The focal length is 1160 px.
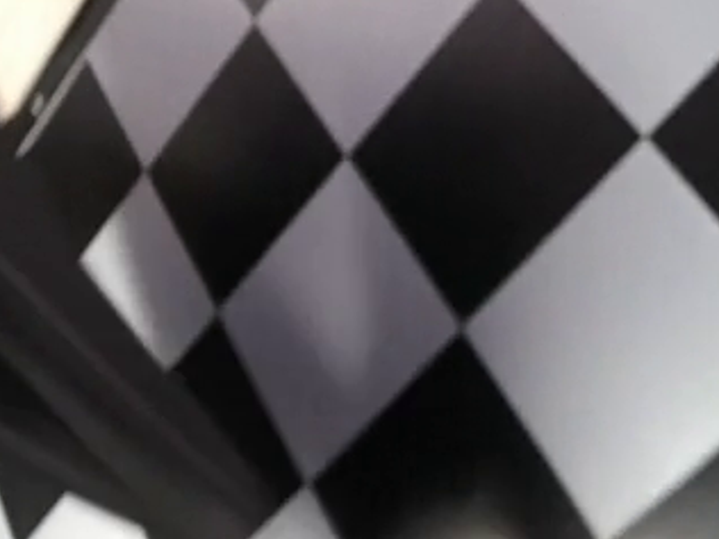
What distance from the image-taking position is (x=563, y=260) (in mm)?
131

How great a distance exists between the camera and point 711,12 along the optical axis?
12.3cm

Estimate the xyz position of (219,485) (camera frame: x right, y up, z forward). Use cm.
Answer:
(-1.6, -2.4, 12.8)

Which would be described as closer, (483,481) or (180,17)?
(483,481)

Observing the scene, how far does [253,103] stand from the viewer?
0.17 metres

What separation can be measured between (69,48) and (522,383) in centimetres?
11.7

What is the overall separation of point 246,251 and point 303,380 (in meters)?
0.02

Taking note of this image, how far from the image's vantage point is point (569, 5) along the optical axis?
0.443 ft

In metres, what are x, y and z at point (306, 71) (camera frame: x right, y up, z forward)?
(-0.008, 0.028, 0.164)

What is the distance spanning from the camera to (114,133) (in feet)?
0.64

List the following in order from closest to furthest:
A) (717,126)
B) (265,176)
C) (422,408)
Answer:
(717,126)
(422,408)
(265,176)

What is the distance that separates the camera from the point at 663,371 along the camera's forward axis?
12.1cm

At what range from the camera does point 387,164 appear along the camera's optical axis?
15.1 centimetres

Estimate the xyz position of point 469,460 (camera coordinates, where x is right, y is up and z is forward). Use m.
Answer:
(0.013, -0.023, 0.136)

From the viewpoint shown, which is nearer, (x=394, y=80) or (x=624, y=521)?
(x=624, y=521)

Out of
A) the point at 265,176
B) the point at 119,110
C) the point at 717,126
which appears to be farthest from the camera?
the point at 119,110

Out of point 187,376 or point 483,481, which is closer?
point 483,481

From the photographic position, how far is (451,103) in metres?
0.14

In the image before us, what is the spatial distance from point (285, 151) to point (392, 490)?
51mm

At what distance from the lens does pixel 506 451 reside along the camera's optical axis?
0.435 ft

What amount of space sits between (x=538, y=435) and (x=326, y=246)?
0.04 meters

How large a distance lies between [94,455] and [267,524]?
0.03 meters

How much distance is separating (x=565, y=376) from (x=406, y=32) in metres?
0.05
